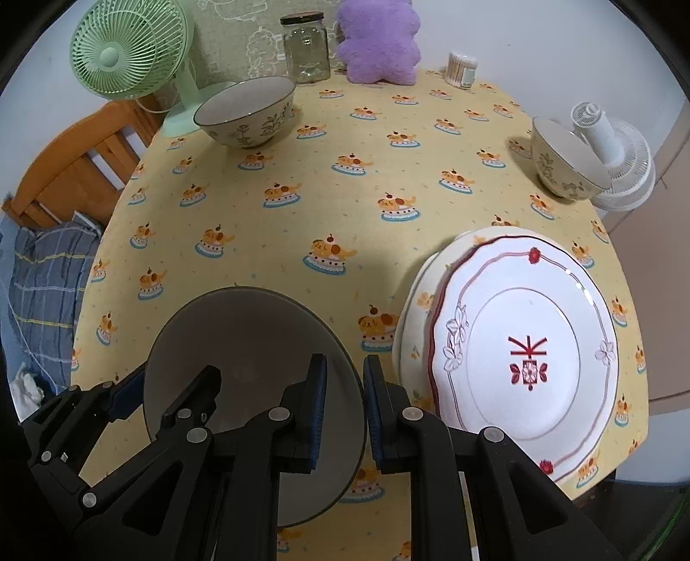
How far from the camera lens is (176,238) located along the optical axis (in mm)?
239

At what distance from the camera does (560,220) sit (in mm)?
230

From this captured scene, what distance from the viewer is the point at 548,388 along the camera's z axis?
5.73 inches

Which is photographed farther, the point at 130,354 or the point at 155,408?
the point at 130,354

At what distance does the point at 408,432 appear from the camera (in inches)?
2.82

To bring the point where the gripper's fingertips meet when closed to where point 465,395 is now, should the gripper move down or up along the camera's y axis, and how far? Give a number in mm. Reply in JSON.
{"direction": "down", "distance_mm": 23}

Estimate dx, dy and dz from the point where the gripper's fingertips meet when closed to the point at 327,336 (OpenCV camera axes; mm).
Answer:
(-8, -18, -11)

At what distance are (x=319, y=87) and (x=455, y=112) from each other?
0.737ft

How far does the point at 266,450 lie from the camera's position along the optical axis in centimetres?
6.1

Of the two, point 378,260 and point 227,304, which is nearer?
point 227,304

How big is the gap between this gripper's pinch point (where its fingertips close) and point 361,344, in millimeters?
64

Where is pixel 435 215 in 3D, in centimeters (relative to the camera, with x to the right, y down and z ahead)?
(8.7, -7.6, 23.2)

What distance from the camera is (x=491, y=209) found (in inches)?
9.21

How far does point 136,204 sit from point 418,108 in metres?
0.422

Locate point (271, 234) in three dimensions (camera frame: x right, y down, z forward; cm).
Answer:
(-6.5, -5.5, 23.2)

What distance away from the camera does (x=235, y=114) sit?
267 millimetres

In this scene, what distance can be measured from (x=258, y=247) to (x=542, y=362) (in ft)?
0.832

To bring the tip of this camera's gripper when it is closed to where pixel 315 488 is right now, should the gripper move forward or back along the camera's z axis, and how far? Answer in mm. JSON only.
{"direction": "back", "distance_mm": 34}

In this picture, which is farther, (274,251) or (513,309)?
(274,251)

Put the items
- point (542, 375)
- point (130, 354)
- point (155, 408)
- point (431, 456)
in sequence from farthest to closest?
1. point (130, 354)
2. point (542, 375)
3. point (155, 408)
4. point (431, 456)

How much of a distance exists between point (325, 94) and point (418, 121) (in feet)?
0.518

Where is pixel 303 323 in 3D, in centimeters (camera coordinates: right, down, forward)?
(-1.9, 1.3, 12.5)

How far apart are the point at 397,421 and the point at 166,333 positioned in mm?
128

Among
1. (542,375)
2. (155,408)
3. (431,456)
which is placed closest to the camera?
(431,456)

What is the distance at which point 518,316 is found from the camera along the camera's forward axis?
0.167 meters

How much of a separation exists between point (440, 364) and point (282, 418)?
94mm

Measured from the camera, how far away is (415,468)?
64 millimetres
